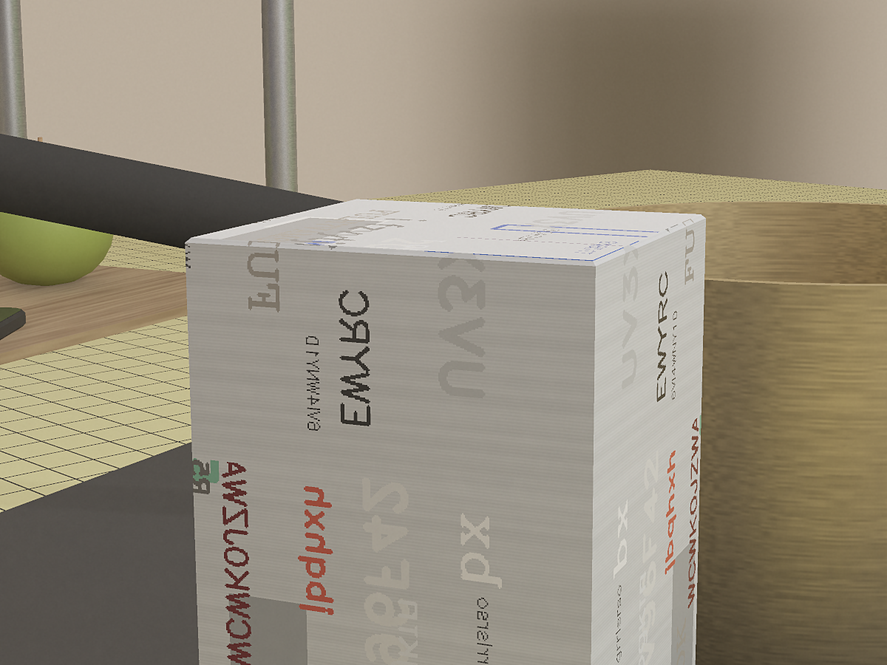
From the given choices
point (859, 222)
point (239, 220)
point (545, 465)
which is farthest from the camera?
point (859, 222)

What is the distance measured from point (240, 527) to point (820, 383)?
155 millimetres

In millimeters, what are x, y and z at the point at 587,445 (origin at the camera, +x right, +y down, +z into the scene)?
(23, 18, 267)

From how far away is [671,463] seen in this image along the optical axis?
1.016 ft

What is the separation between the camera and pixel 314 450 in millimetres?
287

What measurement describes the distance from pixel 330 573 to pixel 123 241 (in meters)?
0.91

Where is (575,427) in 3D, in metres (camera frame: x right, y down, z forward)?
(0.021, 0.015, 0.267)

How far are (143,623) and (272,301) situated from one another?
18.4 cm

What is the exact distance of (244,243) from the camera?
11.26 inches

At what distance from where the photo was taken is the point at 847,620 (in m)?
0.40

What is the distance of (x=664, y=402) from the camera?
30.3 centimetres

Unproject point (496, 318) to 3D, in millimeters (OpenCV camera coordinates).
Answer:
(8, -2, 270)

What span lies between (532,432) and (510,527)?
0.02m

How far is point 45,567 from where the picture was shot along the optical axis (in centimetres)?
48.9

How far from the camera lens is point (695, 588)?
332 millimetres

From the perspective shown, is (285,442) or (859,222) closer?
(285,442)

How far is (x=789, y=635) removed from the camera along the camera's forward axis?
403 mm

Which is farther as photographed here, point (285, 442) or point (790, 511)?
point (790, 511)

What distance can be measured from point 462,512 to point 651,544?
4.2cm

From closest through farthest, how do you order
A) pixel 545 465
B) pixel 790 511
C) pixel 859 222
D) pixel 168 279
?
pixel 545 465 → pixel 790 511 → pixel 859 222 → pixel 168 279

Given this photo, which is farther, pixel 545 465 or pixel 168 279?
pixel 168 279

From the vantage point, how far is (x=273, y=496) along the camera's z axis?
292mm
